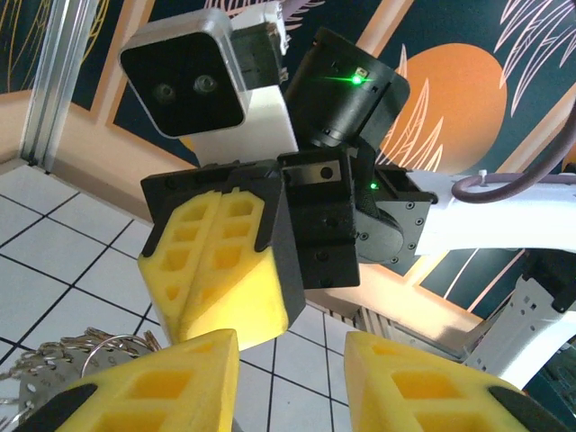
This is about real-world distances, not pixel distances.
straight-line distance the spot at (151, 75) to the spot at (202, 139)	4 cm
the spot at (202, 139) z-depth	17 cm
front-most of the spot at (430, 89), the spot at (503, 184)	the spot at (503, 184)
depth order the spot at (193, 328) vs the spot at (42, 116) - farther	the spot at (42, 116)
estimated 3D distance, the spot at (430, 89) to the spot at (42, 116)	67 cm
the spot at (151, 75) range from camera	14 cm
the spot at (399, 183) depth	29 cm
